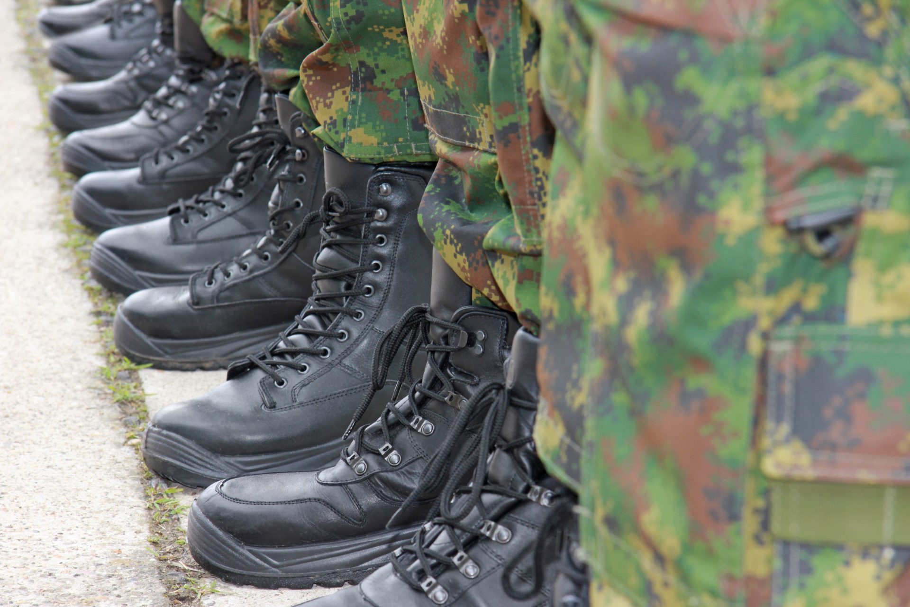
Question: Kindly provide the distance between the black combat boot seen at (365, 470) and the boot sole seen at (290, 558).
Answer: Approximately 89 mm.

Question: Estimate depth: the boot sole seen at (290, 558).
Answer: Approximately 1037 mm.

